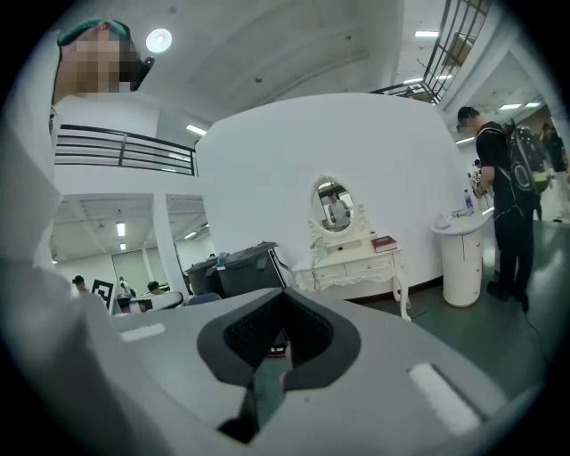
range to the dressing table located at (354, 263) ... 1.02 m.
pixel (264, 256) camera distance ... 1.26 m.
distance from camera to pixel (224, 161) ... 2.14 m.
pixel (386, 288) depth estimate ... 1.23 m.
